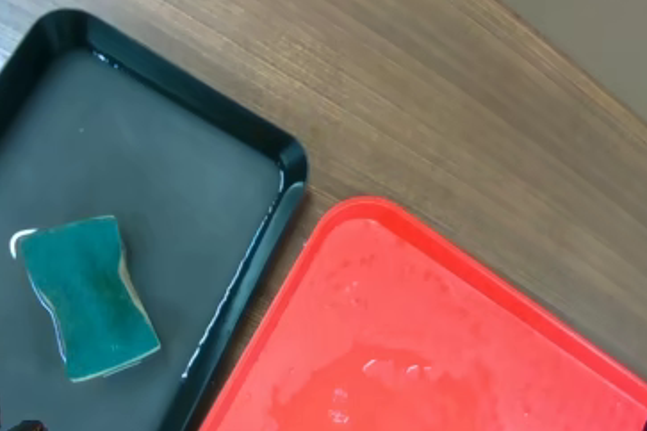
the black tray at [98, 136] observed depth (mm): 376
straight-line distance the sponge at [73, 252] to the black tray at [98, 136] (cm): 8.5
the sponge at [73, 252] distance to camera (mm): 336
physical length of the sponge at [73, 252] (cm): 8.9
